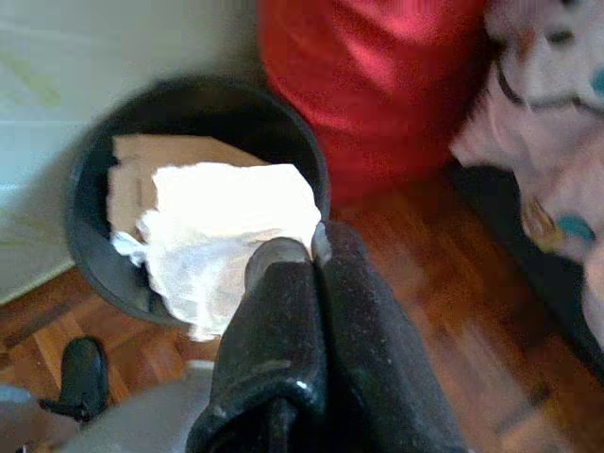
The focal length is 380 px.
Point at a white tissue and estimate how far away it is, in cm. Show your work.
Position in the image: (219, 209)
Opposite edges: (152, 287), (280, 164)
Size in pixels = √((280 - 152)² + (287 - 164)²) = 178 px
True size ≈ 5.5 cm
Depth = focal length · true size / size in pixels = 380 · 5.5 / 178 = 11.7 cm
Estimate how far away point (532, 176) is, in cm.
47.5
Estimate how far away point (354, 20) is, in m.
0.342
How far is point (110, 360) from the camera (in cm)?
66.1
